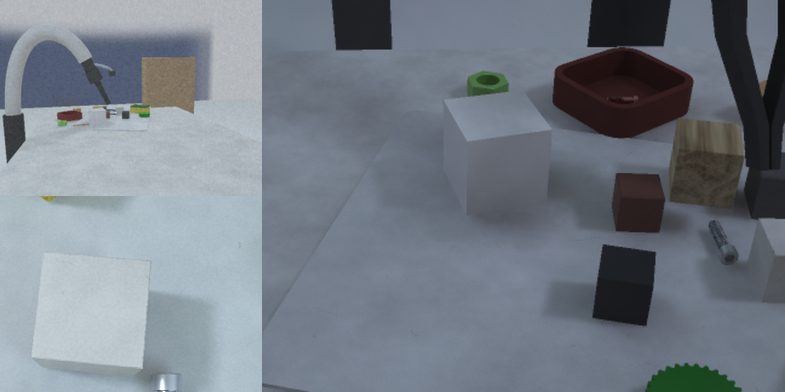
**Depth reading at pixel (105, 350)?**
0.153 metres

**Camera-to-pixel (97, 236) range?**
0.203 metres

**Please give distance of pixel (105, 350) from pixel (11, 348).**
0.054 metres

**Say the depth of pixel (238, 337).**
0.197 metres

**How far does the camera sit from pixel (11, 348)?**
0.187 metres

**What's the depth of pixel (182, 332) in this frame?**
0.196 metres

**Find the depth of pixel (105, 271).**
0.160 metres

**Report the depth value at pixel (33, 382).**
0.185 metres

